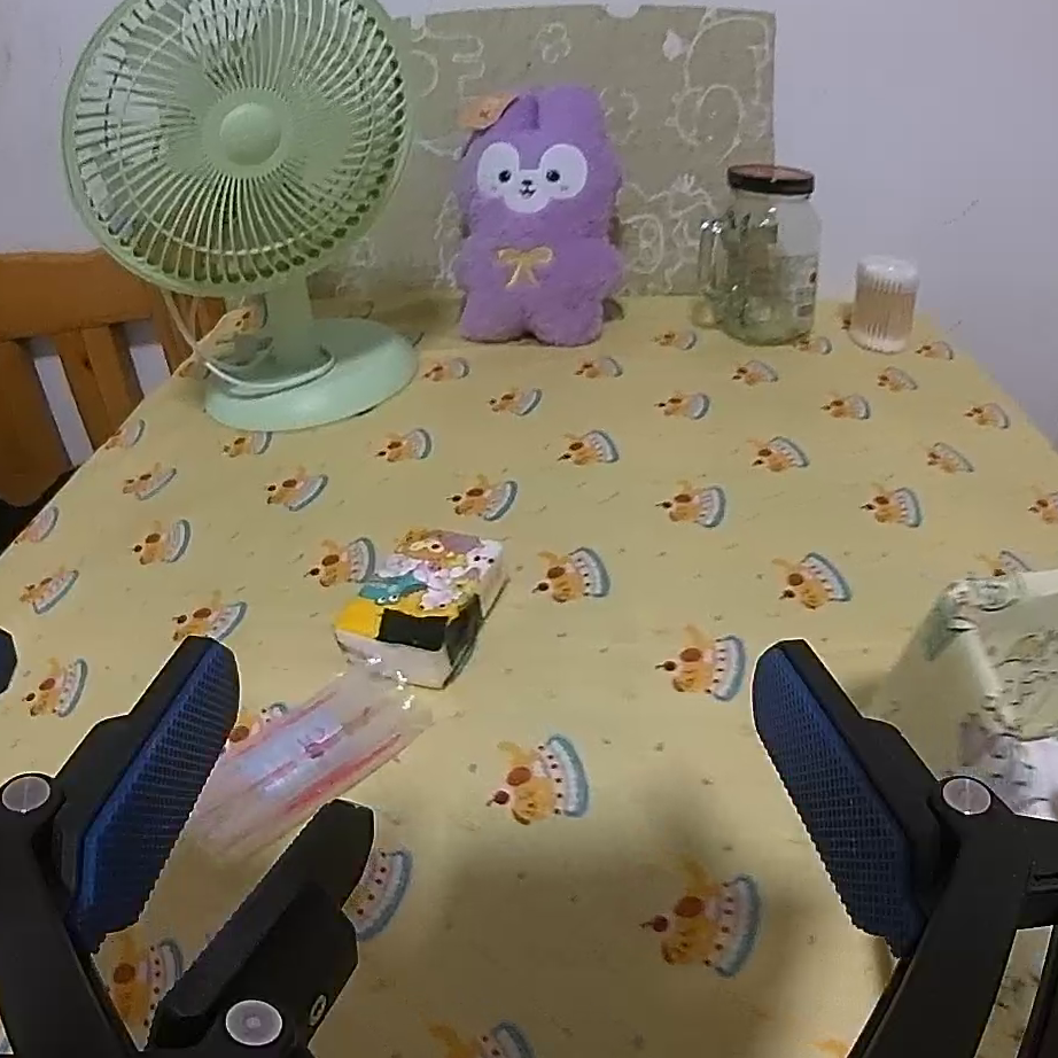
**Question:** Which direction, right or left, must x grow across the image so that the purple plush toy gets a smaller x than the green desk fan?
A. right
B. left
**Answer:** B. left

**Question:** If the camera pans right, will the yellow cartoon-print storage box @ column 1025, row 651 drift toward the middle of the frame?
A. yes
B. no
**Answer:** A. yes

**Question:** Which direction, left or right, would you tug the green desk fan to get it farther from the middle of the image?
A. right
B. left
**Answer:** B. left

**Question:** If the photo were flipped horizontally, which side would the yellow cartoon-print storage box @ column 1025, row 651 be on, right or left?
A. right
B. left
**Answer:** B. left

**Question:** Starting at the camera, which would the arm touch after the shorter straight move, the green desk fan or the purple plush toy?
A. the purple plush toy
B. the green desk fan
**Answer:** B. the green desk fan

